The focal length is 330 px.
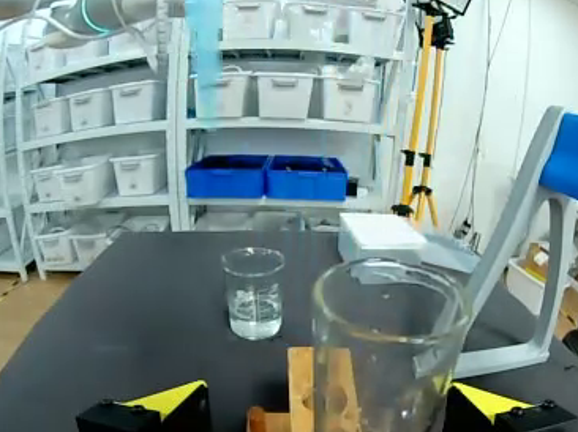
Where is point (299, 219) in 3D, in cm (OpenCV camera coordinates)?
(6.5, 2.4, 212.3)

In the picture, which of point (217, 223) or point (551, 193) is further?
point (217, 223)

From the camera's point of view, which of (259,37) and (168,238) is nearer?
(168,238)

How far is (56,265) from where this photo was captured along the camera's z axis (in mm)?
1853

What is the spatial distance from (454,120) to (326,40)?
1.176 meters

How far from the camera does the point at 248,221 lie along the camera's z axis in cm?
207.1

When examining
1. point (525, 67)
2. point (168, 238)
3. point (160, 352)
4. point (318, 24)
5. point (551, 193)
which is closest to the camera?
point (551, 193)

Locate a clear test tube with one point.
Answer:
(379, 405)

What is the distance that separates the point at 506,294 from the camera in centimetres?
42.3

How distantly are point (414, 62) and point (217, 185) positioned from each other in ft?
3.991

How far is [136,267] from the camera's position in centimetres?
49.8

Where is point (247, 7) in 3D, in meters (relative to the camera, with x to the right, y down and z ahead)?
(-0.244, -1.080, 1.460)

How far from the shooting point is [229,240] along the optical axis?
61.0 centimetres

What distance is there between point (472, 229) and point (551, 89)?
1501 mm

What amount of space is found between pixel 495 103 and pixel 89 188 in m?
2.796

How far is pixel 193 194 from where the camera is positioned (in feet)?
5.726

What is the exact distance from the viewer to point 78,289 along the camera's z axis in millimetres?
421

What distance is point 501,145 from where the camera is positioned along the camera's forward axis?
2.211 metres
